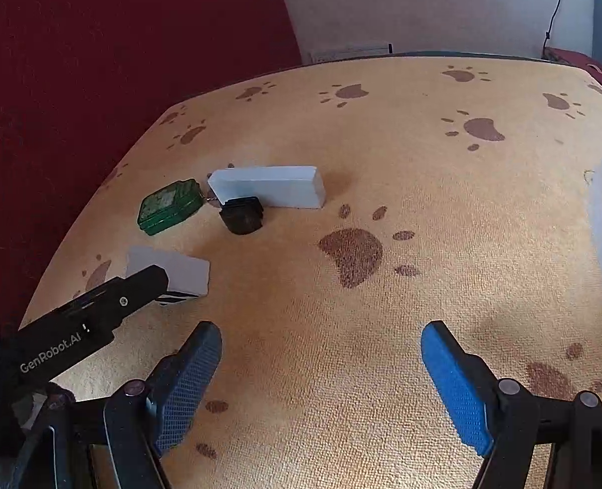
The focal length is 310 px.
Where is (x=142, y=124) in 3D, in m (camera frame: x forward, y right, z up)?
(0.492, -0.302, 0.221)

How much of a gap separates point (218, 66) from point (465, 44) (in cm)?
114.5

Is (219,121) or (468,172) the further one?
(219,121)

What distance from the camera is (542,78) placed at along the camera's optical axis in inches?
10.81

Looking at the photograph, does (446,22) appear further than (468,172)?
Yes

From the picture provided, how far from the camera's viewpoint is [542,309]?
0.129m

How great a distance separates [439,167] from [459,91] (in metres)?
0.150

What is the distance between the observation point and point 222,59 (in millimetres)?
728

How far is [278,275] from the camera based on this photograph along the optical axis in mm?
197

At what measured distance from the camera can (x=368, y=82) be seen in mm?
341

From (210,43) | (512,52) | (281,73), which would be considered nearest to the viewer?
(281,73)

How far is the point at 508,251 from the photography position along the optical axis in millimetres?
158

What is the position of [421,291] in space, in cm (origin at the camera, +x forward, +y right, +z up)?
(16.1, 6.7, -2.7)

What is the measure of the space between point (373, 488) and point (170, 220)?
254 mm

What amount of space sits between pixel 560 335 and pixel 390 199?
14.5 cm

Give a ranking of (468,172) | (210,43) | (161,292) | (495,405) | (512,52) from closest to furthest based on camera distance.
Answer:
1. (495,405)
2. (161,292)
3. (468,172)
4. (210,43)
5. (512,52)

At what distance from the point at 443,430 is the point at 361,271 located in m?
0.103

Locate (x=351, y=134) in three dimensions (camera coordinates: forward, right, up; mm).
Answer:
(273, 47, 103)

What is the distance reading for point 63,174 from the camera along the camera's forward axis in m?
0.344

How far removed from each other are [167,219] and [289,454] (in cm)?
21.4

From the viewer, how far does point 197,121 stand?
1.375 ft

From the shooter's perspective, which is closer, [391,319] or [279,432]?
[279,432]

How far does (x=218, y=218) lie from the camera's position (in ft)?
0.824
